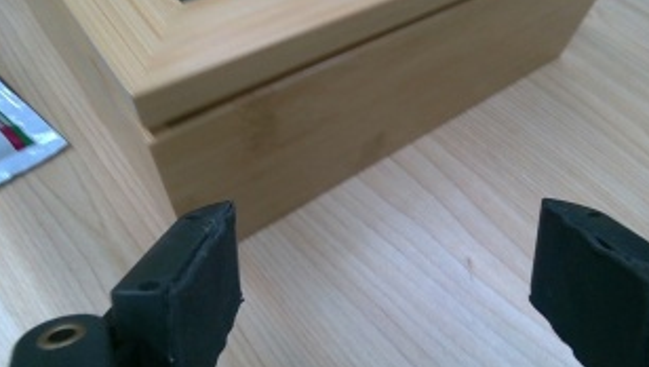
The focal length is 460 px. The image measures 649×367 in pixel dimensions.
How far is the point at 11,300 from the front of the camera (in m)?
0.163

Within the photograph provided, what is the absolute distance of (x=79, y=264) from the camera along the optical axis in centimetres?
17.1

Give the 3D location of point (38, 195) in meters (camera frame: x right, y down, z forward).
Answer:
(-0.113, 0.005, 0.186)

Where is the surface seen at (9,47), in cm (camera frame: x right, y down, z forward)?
(-15.1, -6.5, 22.8)

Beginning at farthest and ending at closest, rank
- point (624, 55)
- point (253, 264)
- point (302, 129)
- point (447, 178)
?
point (624, 55)
point (447, 178)
point (253, 264)
point (302, 129)

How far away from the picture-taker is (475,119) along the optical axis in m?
0.226

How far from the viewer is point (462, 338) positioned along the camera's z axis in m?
0.166

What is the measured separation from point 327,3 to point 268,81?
26 mm

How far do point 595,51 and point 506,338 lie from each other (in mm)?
191

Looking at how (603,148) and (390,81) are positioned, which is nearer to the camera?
(390,81)

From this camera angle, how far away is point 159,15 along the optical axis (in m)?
0.115

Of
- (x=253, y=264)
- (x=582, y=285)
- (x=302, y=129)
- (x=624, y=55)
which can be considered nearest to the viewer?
(x=582, y=285)

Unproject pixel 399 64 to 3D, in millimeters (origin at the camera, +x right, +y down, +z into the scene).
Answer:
(26, -41, 157)

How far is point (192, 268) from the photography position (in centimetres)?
7.3

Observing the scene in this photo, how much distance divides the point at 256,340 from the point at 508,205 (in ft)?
0.398

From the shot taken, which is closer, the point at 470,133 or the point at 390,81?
the point at 390,81

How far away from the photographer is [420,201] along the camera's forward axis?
19.7 cm

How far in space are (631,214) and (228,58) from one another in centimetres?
19.2

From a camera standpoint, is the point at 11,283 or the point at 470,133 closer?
the point at 11,283

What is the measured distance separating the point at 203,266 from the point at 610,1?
1.083 feet

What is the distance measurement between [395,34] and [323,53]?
0.029 m

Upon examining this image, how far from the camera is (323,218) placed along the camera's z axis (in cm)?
18.9

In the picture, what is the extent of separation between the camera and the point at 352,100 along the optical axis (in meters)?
0.155
